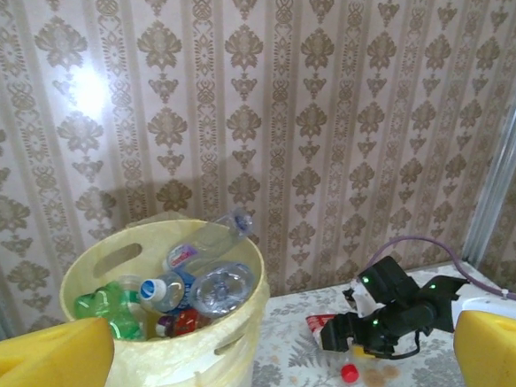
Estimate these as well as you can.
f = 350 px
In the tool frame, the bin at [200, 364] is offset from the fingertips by 0.09 m to the left, 0.26 m down and 0.20 m forward.
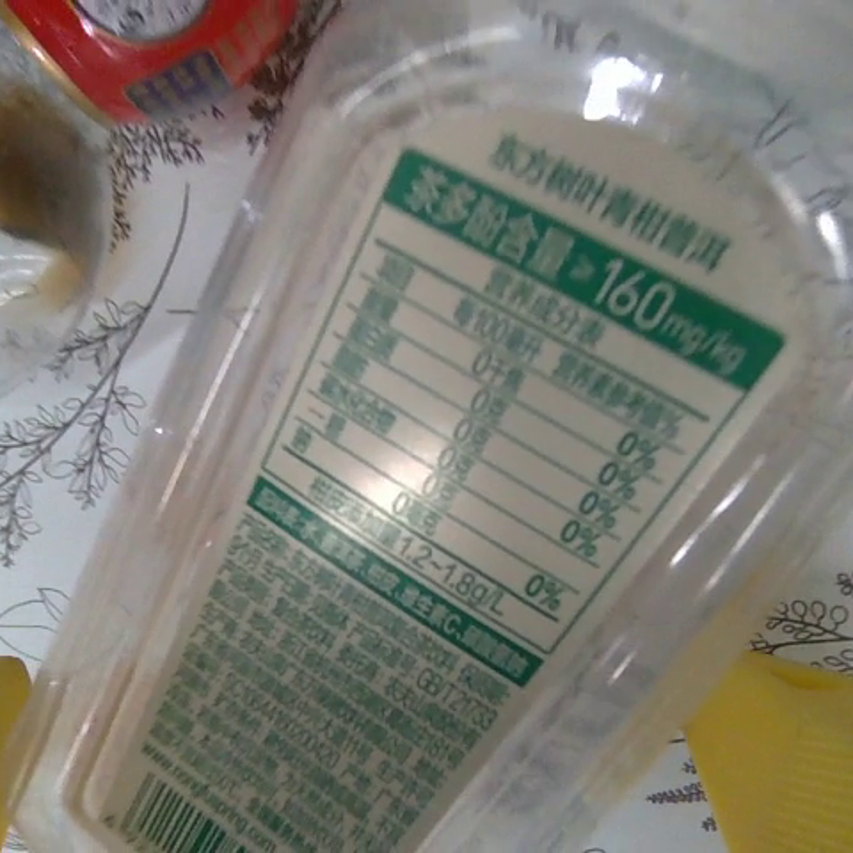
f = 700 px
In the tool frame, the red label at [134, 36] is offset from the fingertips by 0.03 m to the left, 0.08 m up and 0.02 m forward.
